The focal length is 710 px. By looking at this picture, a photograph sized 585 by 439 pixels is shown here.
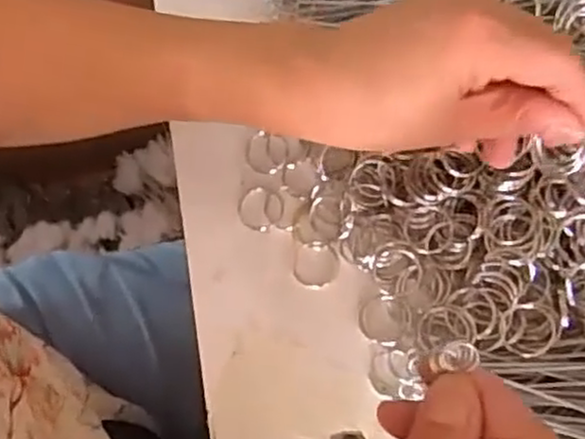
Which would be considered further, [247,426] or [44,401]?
[247,426]

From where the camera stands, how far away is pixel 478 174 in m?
0.362

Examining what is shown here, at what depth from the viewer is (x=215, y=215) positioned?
38.7 centimetres

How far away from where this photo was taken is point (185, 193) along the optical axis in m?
0.392

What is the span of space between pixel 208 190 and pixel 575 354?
0.202 meters

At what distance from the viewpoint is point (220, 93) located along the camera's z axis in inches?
12.04

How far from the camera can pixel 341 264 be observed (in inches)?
14.78

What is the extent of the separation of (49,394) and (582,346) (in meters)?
0.245

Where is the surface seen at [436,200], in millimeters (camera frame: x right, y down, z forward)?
(72, -10, 363)

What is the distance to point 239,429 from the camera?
0.356 m

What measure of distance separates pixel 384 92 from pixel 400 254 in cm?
11.6

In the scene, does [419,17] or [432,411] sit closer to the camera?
[432,411]

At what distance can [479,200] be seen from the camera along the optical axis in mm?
363

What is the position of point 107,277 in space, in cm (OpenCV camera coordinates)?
(-12.1, 3.8, 45.9)

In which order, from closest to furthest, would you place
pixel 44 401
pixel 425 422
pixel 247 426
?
pixel 425 422 → pixel 44 401 → pixel 247 426

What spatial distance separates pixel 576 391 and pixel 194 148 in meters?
0.228

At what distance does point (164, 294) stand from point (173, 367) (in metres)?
0.047

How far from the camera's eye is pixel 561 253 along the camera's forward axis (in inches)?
13.95

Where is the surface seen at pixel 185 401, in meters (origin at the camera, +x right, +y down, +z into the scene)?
(-0.063, 0.107, 0.419)

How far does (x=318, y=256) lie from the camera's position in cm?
37.7

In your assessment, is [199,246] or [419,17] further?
[199,246]

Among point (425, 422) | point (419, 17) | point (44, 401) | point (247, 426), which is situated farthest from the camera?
point (247, 426)

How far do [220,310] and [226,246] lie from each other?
0.113 ft
